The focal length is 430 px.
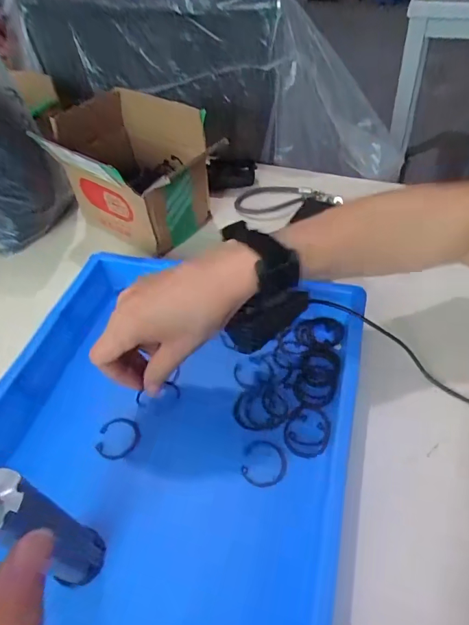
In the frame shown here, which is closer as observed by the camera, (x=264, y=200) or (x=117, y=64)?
(x=264, y=200)

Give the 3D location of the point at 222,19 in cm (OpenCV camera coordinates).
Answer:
(-1.6, -39.3, 57.0)

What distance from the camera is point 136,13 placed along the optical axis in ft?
1.98

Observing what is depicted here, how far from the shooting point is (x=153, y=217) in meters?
0.48

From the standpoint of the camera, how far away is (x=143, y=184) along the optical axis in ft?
1.75

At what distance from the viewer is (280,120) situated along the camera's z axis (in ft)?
2.06

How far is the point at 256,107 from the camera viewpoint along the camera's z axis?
61.7 cm

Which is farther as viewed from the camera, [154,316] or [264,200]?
[264,200]

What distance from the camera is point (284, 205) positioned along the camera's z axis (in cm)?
57.6

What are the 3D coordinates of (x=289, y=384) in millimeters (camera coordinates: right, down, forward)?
(49, 65, 385)

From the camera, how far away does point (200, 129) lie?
1.595 ft

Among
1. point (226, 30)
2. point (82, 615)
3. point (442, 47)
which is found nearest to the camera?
point (82, 615)

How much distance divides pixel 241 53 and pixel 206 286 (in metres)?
0.45

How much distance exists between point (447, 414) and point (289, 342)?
0.15 metres

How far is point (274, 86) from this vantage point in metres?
0.59

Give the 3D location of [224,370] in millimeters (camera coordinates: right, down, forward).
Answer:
(-9, 54, 395)

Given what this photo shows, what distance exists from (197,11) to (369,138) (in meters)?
0.30

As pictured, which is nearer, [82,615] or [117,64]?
[82,615]

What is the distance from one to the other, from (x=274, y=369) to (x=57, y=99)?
21.66 inches

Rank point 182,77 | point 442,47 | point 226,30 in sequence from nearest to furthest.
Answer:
1. point 226,30
2. point 182,77
3. point 442,47

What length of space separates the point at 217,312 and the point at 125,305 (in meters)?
0.07

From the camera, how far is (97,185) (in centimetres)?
50.1
